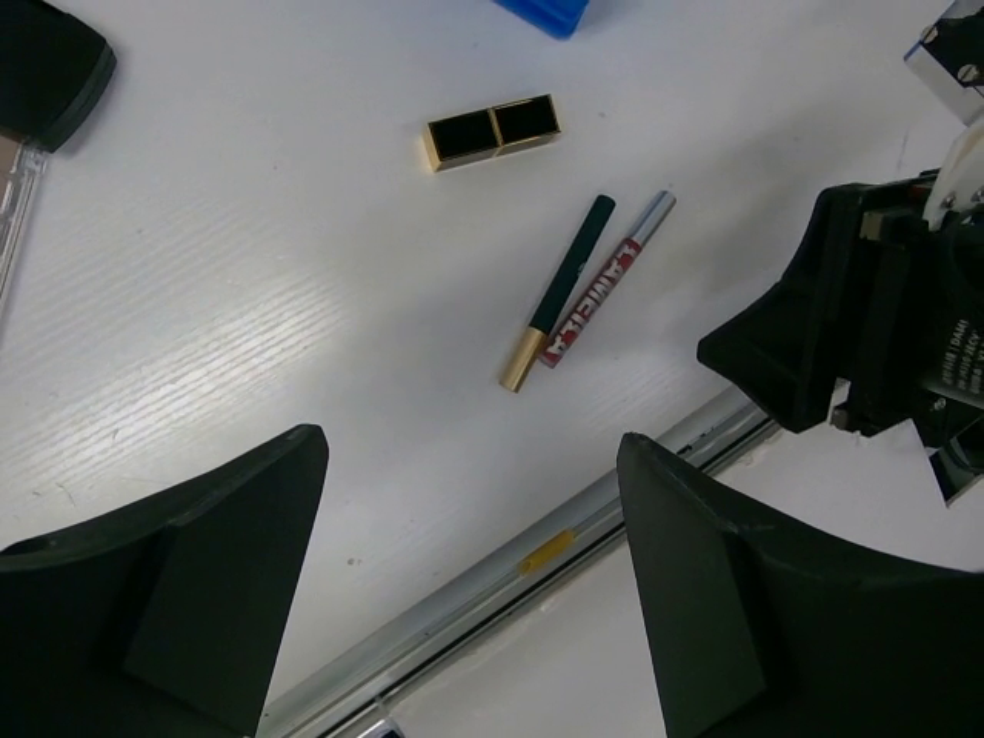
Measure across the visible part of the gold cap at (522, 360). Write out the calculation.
True size ≈ 3.9 cm
Opposite edges: (508, 390), (538, 330)
Size in pixels = √((538 − 508)² + (390 − 330)²) = 67 px
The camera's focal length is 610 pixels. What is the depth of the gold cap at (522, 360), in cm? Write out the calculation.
Distance from the camera = focal length × true size / size in pixels = 610 × 3.9 / 67 = 35.5 cm
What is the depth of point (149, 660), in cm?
7.6
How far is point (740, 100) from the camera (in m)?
0.391
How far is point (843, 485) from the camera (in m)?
0.420
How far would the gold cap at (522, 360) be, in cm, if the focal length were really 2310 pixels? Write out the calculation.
Distance from the camera = focal length × true size / size in pixels = 2310 × 3.9 / 67 = 134.5 cm
